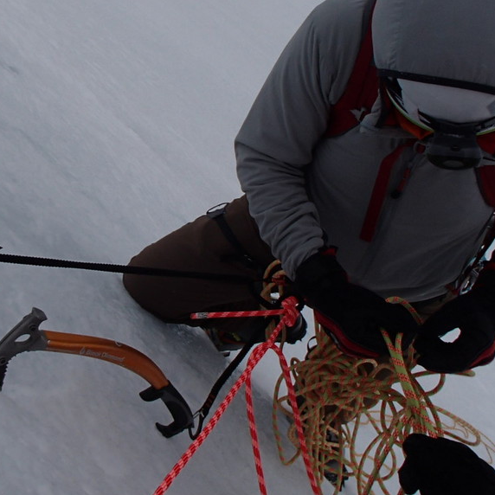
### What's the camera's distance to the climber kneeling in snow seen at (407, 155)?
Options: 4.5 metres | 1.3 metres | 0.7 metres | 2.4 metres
1.3 metres

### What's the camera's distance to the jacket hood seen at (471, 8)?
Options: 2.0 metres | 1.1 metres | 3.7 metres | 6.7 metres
1.1 metres

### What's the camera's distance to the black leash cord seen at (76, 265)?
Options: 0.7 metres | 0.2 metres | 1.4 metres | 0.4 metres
1.4 metres

